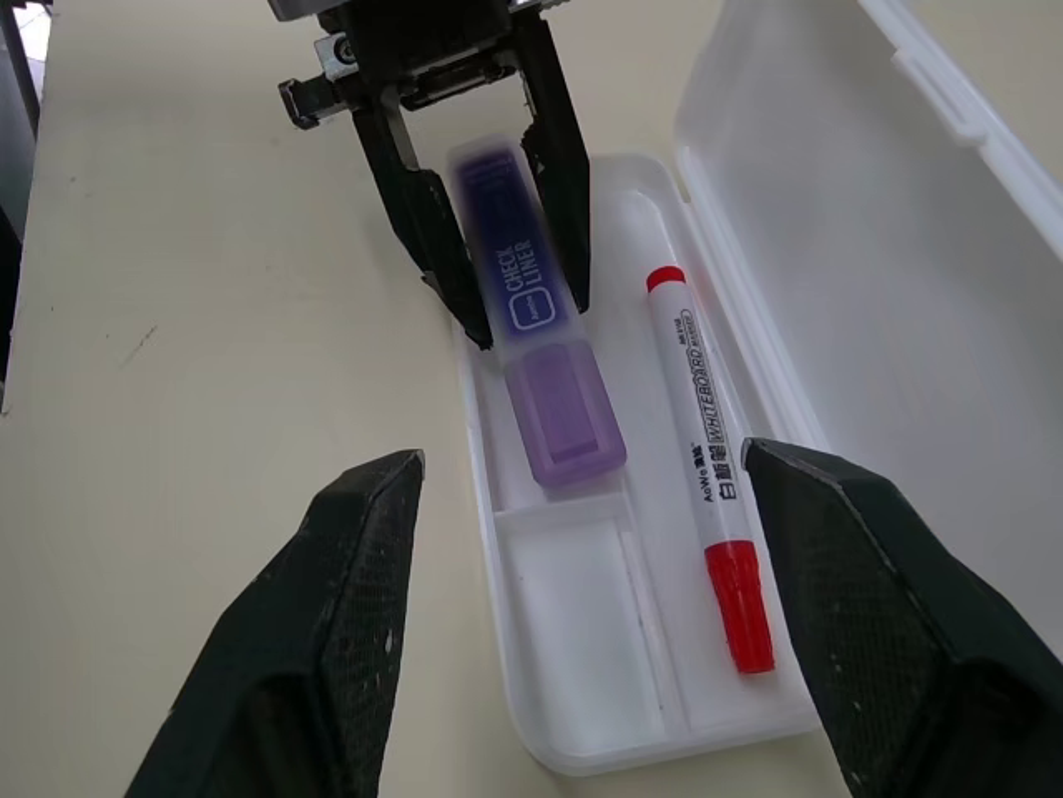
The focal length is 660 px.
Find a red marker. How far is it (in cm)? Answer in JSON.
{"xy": [733, 566], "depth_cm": 16.6}
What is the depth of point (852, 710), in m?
0.073
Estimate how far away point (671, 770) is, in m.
0.153
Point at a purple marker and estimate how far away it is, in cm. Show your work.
Pixel: (570, 433)
Edges: (492, 326), (571, 300)
Apparent span = √((571 - 492)² + (326 - 300)²) = 83 px
Real span ≈ 2.4 cm
Depth = focal length · real span / apparent span = 660 · 2.4 / 83 = 19.1 cm
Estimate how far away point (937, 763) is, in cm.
6.2
